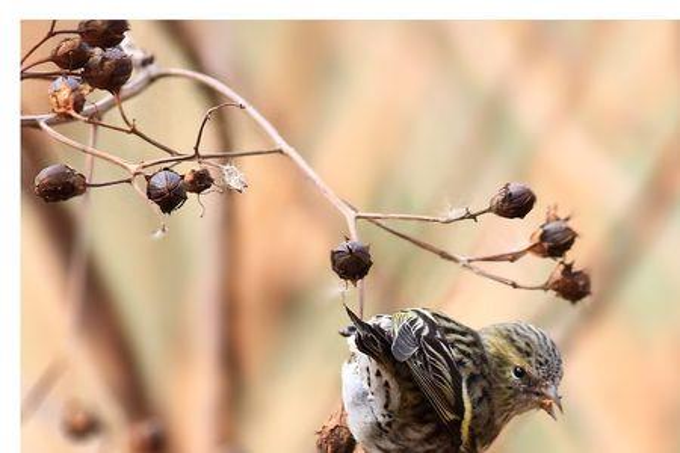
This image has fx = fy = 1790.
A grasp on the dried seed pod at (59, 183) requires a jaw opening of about 1 centimetre.
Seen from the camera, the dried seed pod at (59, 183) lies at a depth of 45 centimetres.
